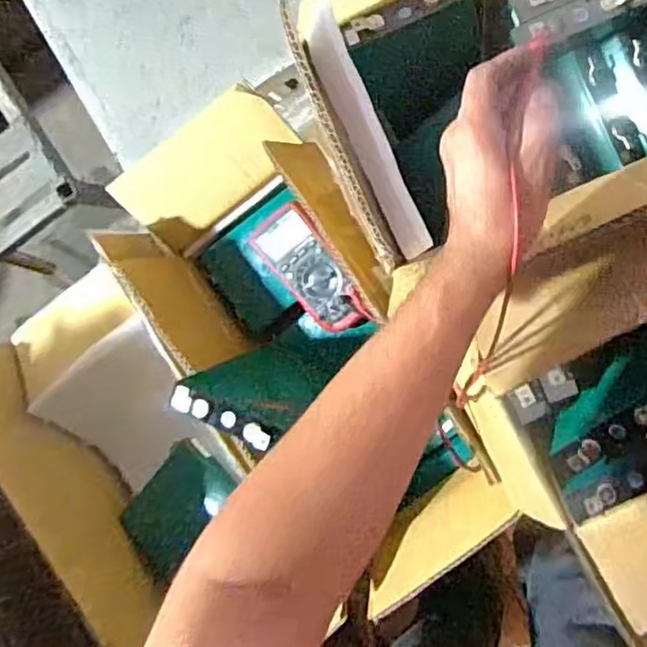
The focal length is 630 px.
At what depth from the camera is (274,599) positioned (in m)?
0.368

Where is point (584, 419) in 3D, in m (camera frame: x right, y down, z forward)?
(0.253, 0.087, 0.579)

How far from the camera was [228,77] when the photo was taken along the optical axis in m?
0.944

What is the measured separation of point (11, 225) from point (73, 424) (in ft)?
0.939

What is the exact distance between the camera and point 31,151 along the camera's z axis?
95.8cm

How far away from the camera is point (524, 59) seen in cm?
39.5

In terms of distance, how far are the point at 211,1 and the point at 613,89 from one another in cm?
64.7

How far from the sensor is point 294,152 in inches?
29.08

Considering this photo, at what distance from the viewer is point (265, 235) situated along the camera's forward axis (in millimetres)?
846

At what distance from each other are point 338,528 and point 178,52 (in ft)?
2.700

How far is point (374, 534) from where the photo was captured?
40.5cm

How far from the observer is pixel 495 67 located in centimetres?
38.6

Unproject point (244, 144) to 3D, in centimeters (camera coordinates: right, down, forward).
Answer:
(-9.5, -24.9, 85.2)

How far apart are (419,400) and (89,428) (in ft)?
2.285

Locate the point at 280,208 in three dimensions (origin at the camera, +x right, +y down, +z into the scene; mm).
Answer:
(-45, -157, 829)

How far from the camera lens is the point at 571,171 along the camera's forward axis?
577 millimetres

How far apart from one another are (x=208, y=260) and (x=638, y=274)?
610 mm
